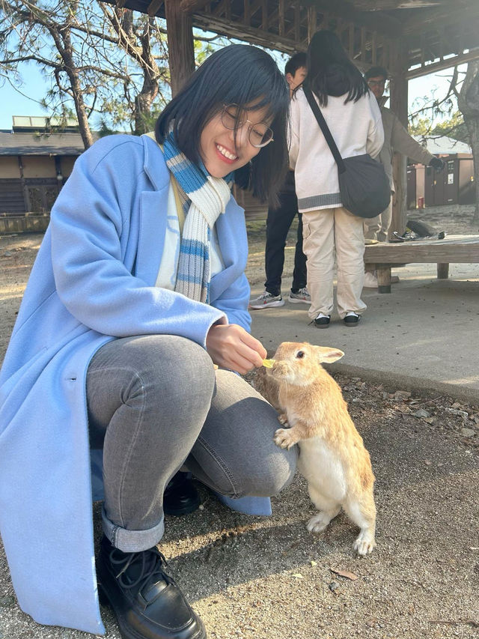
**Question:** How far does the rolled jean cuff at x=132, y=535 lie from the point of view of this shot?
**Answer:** Approximately 151.2 cm.

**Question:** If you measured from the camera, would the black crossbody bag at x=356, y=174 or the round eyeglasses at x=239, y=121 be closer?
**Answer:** The round eyeglasses.

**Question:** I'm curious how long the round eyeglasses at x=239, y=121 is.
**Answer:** Approximately 13.2 cm.

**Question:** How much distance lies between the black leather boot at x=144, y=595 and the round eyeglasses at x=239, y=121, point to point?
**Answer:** Approximately 103.7 cm.

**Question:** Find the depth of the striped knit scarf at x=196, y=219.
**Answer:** Approximately 172.0 cm.

